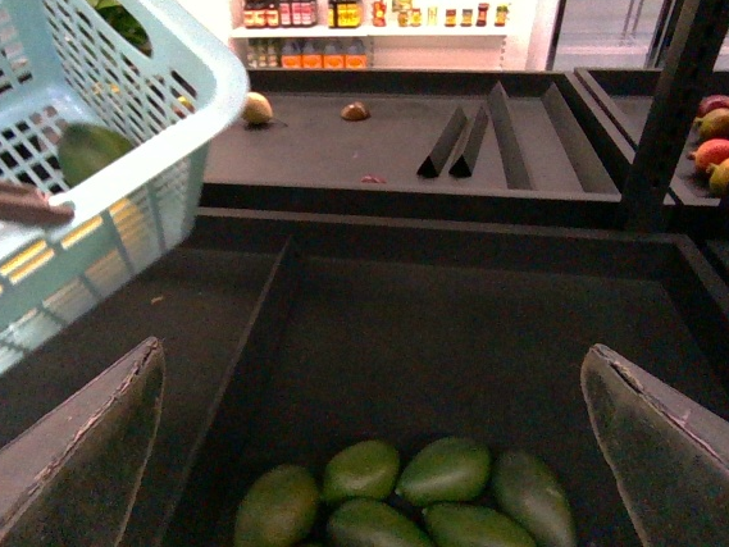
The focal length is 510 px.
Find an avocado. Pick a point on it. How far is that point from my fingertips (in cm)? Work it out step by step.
Where the fingertips would meet: at (371, 360), depth ≈ 10.0 cm
Avocado: at (449, 470), depth ≈ 47.8 cm
Forward = object depth − fingertip depth = 47.8 − 10.0 = 37.8 cm
Right of the fingertips ≈ 10.3 cm
Down from the fingertips ≈ 18.9 cm
Straight-line distance = √(forward² + right² + down²) = √(37.8² + 10.3² + 18.9²) = 43.5 cm
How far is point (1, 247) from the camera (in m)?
0.234
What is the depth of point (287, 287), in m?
0.745
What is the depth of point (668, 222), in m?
0.831
